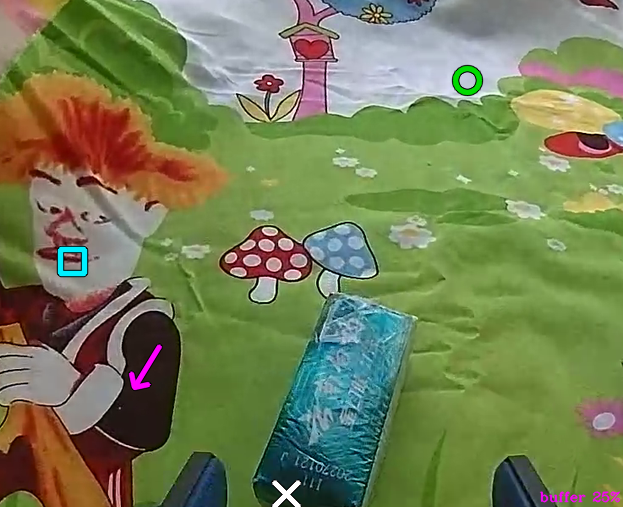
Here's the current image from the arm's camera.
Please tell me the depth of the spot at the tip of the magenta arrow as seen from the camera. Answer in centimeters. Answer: Somewhere near 17.8 centimeters.
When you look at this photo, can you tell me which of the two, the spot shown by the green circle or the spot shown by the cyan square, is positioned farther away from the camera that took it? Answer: That's the spot shown by the green circle.
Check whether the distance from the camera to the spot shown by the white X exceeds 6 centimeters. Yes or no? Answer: yes
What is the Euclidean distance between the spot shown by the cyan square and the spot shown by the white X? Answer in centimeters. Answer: 13.5 centimeters
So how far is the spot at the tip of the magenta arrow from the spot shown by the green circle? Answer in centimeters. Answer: approx 28.2 centimeters
